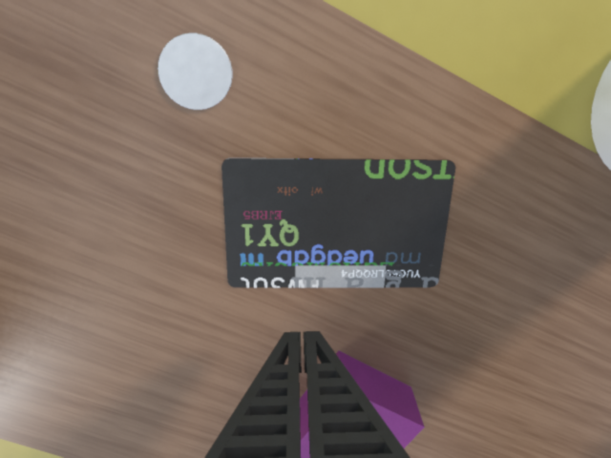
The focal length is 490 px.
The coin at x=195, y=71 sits 0.163 m from the camera.
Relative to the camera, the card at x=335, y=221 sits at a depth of 0.188 m.
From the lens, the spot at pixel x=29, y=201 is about 0.181 m away.
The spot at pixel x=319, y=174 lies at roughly 0.180 m from the camera.
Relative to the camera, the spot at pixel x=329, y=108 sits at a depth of 0.171 m.
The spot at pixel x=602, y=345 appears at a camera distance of 0.218 m.
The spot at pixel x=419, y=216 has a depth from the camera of 0.188 m.
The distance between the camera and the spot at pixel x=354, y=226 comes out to 0.189 m.
